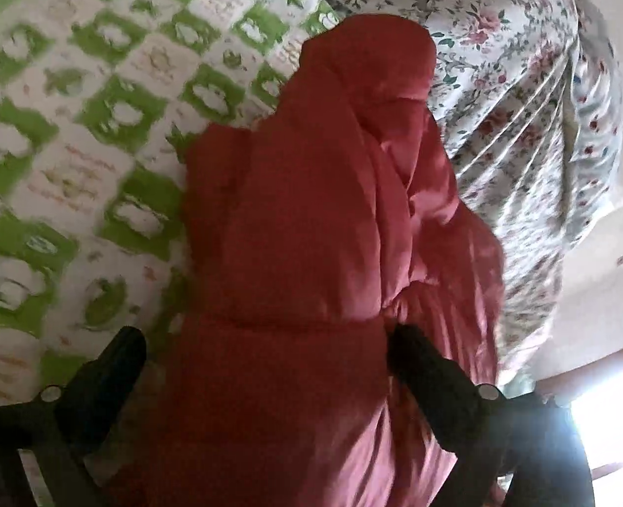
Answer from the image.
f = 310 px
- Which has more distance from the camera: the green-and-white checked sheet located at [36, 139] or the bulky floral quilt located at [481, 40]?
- The bulky floral quilt, by depth.
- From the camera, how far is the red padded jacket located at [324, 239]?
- Approximately 9.0 centimeters.
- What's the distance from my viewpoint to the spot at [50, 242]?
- The depth is 8.2 centimeters.
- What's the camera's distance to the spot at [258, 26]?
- The spot at [258, 26] sits about 20.3 centimeters away.
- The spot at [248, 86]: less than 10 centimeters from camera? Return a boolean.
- False
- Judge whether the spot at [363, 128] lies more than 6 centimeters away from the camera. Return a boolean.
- True
